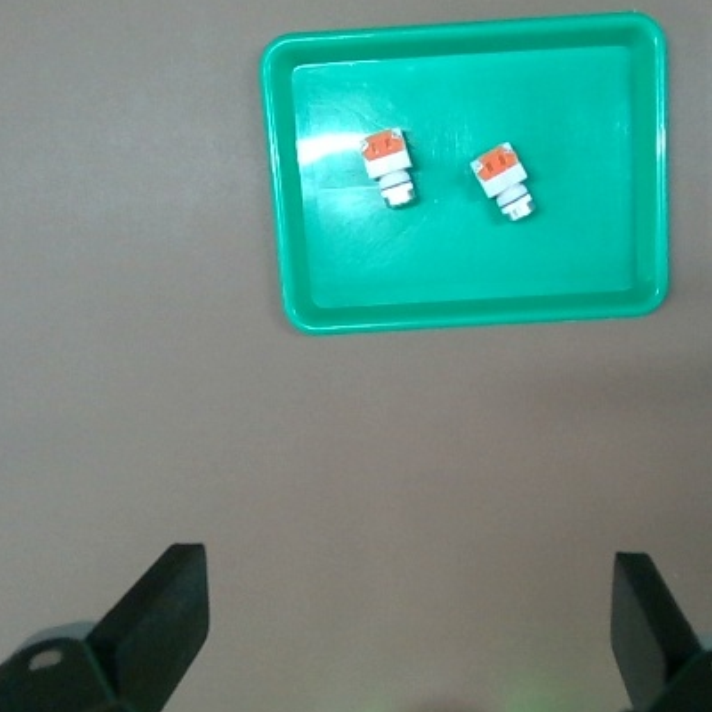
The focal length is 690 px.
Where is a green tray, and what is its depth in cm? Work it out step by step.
Location: (568, 88)
Edge pixels: (273, 185), (664, 162)
Apparent size = √((664 - 273)² + (185 - 162)²) = 392 px
Physical size ≈ 33.4 cm
Depth = focal length · physical size / apparent size = 690 · 33.4 / 392 = 58.8 cm
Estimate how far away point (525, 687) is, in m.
0.699
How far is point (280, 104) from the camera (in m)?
0.581
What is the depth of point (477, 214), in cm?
61.5
